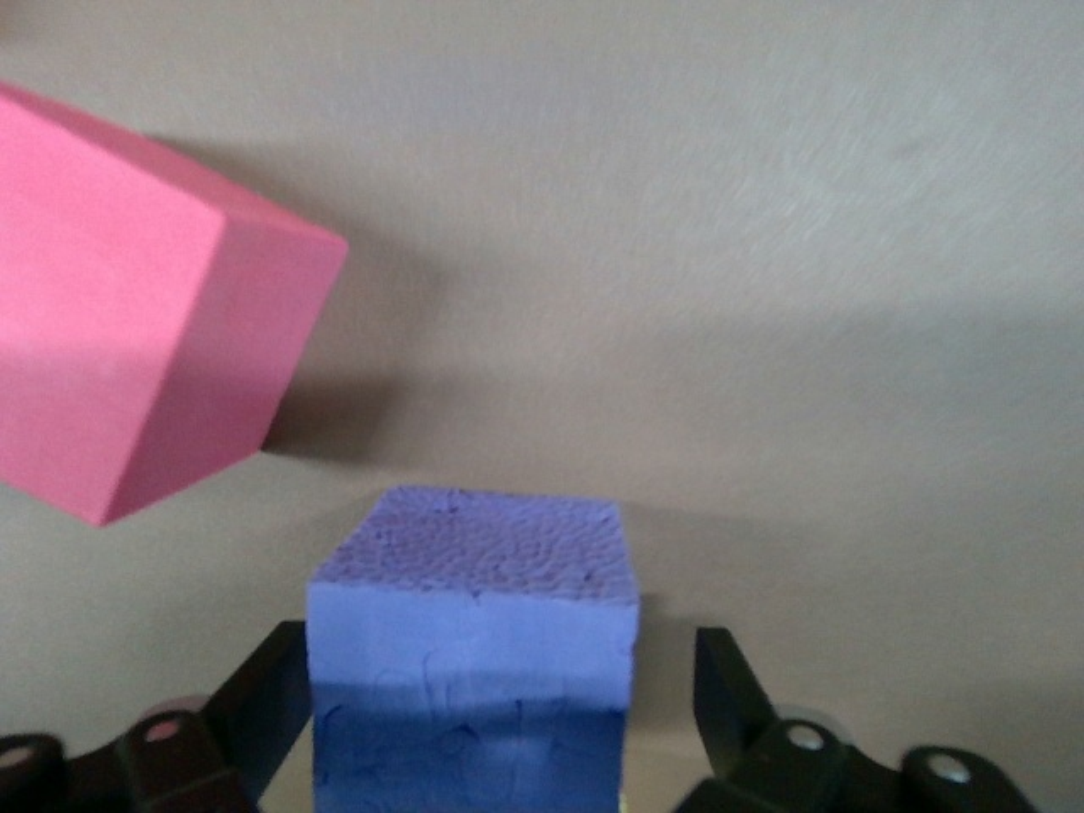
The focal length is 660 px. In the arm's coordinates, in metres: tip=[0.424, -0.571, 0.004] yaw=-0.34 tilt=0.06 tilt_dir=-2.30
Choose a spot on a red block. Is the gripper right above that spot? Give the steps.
Red block: at (136, 337)
Spot straight below the gripper: (506, 661)
Error right in the picture ≈ -0.053 m
Error up in the picture ≈ 0.083 m
Picture right, in the arm's axes = (cos(yaw), sin(yaw)) = (cos(-0.34), sin(-0.34)) = (0.943, -0.333)
Picture up, in the arm's axes = (-sin(yaw), cos(yaw)) = (0.333, 0.943)
Move = error right × picture right + error up × picture up = -0.053 × (0.943, -0.333) + 0.083 × (0.333, 0.943) = (-0.022, 0.096) m
Target = tip + move = (0.424, -0.571) + (-0.022, 0.096) = (0.402, -0.475) m
Distance to move = √((-0.022)² + 0.096²) = 0.098 m
Lined up (within 0.02 m)? 0.098 ≥ 0.02, so no
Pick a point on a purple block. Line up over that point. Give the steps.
Purple block: at (475, 625)
Spot straight below the gripper: (506, 661)
Error right in the picture ≈ 0.000 m
Error up in the picture ≈ 0.033 m
Picture right, in the arm's axes = (cos(yaw), sin(yaw)) = (cos(-0.34), sin(-0.34)) = (0.943, -0.333)
Picture up, in the arm's axes = (-sin(yaw), cos(yaw)) = (0.333, 0.943)
Move = error right × picture right + error up × picture up = 0.000 × (0.943, -0.333) + 0.033 × (0.333, 0.943) = (0.011, 0.031) m
Target = tip + move = (0.424, -0.571) + (0.011, 0.031) = (0.435, -0.540) m
Distance to move = √(0.011² + 0.031²) = 0.033 m
Already lined up (within 0.02 m)? 0.033 ≥ 0.02, so no
